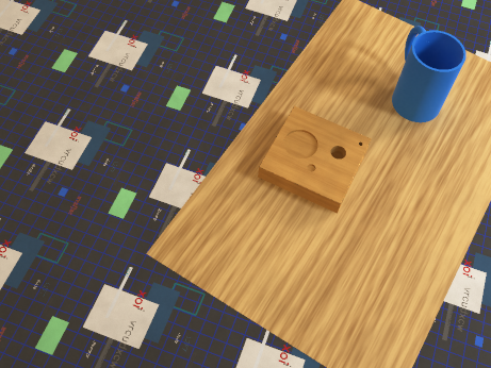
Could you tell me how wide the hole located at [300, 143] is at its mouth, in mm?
42mm
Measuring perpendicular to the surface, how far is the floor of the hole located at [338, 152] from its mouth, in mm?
15mm
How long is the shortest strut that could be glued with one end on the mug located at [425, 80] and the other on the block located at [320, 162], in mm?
73mm
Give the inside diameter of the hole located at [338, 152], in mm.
19mm
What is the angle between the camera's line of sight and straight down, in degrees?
29 degrees
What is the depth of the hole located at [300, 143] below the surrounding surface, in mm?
4mm
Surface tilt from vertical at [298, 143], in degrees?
90 degrees
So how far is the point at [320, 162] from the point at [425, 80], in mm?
161mm
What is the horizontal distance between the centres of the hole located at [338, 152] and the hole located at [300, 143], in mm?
47mm
